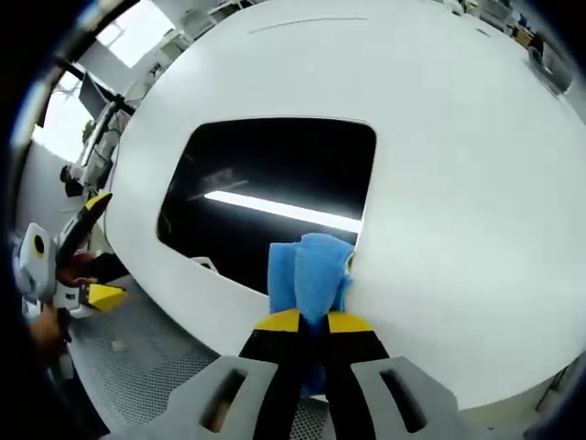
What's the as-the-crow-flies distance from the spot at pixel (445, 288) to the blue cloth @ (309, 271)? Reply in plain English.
Around 4.1 inches.

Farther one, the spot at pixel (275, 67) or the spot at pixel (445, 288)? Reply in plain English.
The spot at pixel (275, 67) is the farther one.

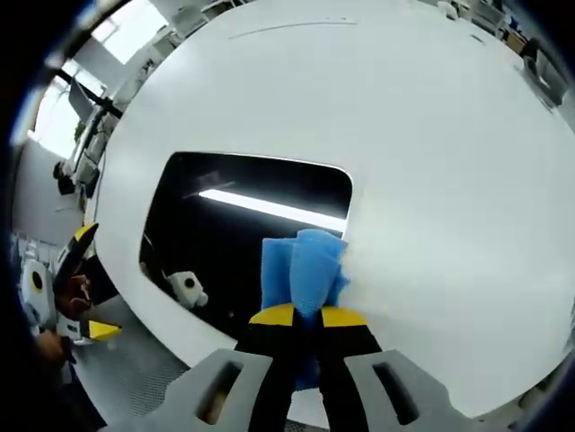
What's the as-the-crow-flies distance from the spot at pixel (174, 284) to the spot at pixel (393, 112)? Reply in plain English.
Around 11.1 inches.

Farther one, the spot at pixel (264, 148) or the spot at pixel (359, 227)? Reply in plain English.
The spot at pixel (264, 148) is the farther one.

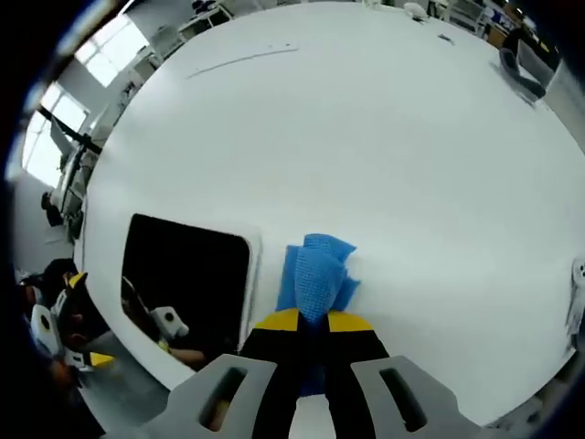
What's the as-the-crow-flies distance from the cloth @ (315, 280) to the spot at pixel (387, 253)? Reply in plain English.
Around 3.0 inches.

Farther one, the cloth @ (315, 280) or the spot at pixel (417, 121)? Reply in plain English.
The spot at pixel (417, 121) is the farther one.

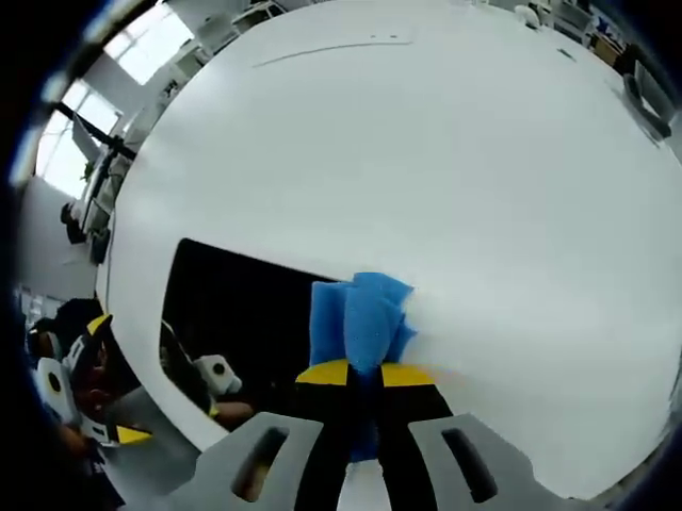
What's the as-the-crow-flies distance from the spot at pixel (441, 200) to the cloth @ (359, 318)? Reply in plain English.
Around 3.9 inches.

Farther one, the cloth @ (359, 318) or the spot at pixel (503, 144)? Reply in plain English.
The spot at pixel (503, 144) is the farther one.

